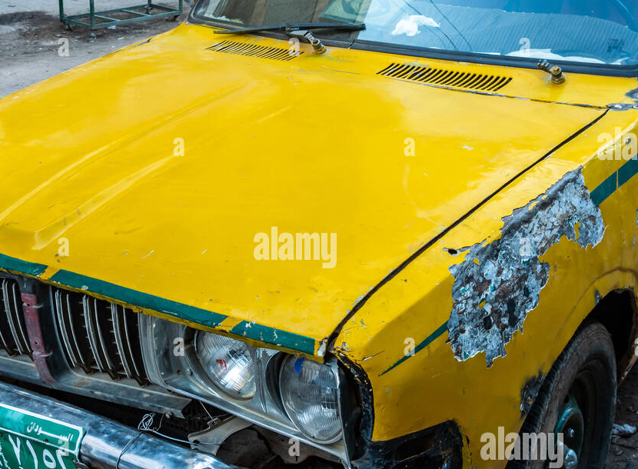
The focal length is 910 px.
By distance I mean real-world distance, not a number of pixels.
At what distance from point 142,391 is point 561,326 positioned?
108cm

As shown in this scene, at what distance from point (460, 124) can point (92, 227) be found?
1109mm

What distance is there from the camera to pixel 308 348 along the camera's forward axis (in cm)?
184

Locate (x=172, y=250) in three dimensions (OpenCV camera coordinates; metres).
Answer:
(-0.35, 0.04, 2.17)

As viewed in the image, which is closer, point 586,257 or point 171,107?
point 586,257

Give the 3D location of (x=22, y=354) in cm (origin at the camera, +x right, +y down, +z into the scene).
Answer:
(-84, 34, 255)

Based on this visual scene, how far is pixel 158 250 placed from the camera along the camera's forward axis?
218 centimetres

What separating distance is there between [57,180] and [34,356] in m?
0.50

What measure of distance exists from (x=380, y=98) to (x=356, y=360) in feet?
4.24

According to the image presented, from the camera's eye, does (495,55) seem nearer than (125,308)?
No

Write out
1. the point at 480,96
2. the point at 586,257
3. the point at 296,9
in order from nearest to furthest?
the point at 586,257 < the point at 480,96 < the point at 296,9

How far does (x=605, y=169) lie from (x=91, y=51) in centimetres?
696

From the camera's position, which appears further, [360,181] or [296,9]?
[296,9]

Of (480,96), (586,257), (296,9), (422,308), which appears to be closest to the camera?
(422,308)

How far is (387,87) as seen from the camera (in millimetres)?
2988

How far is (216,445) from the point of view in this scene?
2.19m

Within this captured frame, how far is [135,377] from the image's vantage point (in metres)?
2.32

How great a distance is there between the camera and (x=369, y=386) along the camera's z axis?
1.84m

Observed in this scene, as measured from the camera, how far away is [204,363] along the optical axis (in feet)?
7.17

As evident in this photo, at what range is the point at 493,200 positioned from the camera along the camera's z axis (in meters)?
2.27

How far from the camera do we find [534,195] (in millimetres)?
2283

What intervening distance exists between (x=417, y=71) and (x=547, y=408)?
1.27 m

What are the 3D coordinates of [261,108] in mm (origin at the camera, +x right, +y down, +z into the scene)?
(-182, -397, 2897)
